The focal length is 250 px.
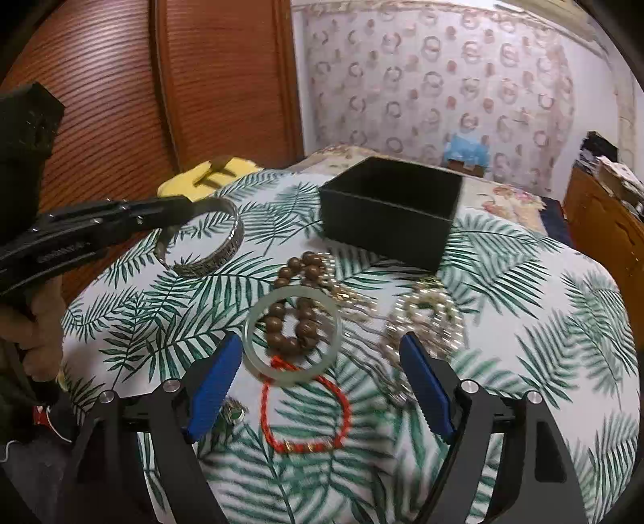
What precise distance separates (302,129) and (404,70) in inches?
44.63

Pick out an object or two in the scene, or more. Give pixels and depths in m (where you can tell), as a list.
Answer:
- silver bangle (209, 242)
- jade bangle (294, 335)
- empty black box (395, 210): 0.194 m

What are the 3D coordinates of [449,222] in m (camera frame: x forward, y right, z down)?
(0.171, 0.100, -0.038)

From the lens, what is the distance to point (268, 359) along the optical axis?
0.163 metres

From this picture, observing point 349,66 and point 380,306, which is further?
point 349,66

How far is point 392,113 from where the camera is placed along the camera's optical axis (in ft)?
5.539

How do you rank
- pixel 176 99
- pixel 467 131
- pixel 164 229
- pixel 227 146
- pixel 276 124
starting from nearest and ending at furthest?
pixel 164 229 < pixel 176 99 < pixel 227 146 < pixel 276 124 < pixel 467 131

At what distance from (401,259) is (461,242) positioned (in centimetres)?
8.4

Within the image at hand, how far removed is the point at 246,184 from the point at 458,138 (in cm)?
191.4

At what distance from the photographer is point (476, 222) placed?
0.267 meters

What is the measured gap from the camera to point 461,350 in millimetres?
151

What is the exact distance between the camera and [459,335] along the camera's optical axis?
0.160 metres

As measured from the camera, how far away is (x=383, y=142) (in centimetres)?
189.7

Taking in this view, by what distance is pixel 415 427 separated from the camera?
0.387ft

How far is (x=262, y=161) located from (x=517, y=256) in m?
1.195

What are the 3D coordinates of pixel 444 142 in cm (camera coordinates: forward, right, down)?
(164.7, 100.8, -105.1)

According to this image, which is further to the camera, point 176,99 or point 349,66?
point 349,66

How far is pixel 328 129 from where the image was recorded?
6.716 ft
